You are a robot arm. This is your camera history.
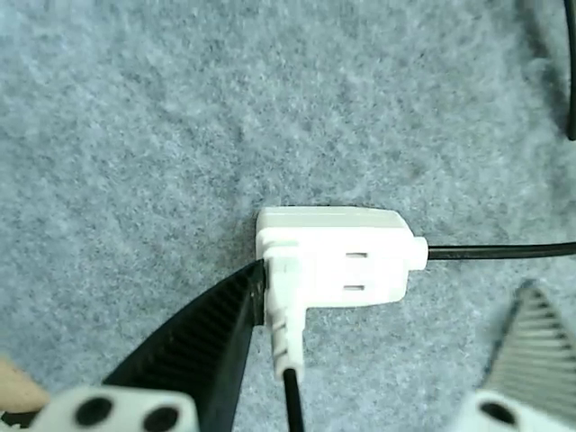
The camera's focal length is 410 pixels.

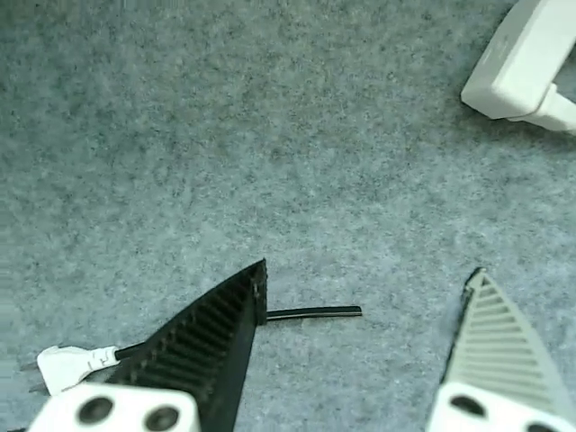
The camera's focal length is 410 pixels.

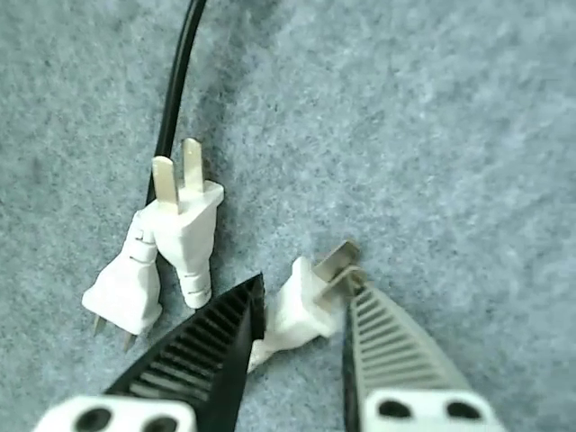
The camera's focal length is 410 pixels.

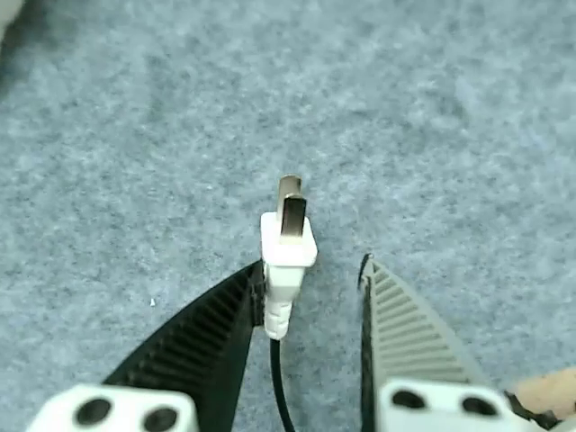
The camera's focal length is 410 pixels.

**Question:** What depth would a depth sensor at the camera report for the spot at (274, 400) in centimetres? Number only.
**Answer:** 16.4

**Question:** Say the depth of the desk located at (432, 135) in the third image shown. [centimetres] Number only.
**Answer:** 10.1

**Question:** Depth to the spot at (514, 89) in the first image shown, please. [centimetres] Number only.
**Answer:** 12.0

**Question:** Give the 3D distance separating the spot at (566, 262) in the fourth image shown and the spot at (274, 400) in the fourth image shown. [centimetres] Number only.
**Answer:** 11.8

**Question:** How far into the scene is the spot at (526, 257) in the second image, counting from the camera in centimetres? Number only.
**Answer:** 19.5

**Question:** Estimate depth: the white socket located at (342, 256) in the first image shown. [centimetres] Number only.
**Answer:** 12.7

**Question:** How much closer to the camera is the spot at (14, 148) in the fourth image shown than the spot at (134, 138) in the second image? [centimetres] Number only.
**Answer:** 8.2

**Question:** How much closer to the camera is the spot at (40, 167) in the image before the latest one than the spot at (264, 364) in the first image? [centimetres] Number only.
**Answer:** 3.3

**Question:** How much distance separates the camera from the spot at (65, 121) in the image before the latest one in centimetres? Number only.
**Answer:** 12.4

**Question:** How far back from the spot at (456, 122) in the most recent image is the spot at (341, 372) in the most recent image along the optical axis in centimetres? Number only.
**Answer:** 4.3

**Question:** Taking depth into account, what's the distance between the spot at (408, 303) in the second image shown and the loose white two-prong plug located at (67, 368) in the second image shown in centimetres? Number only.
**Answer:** 17.5

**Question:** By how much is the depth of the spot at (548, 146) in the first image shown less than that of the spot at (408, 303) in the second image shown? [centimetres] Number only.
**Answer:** 7.5

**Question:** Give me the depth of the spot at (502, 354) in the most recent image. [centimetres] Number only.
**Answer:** 15.5

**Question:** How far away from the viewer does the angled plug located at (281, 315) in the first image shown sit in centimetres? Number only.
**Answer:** 11.7

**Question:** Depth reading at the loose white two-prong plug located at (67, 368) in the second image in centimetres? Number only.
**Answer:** 20.7

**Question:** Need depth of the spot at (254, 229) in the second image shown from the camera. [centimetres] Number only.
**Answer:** 20.0

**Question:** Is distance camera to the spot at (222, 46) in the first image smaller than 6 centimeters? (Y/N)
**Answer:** N

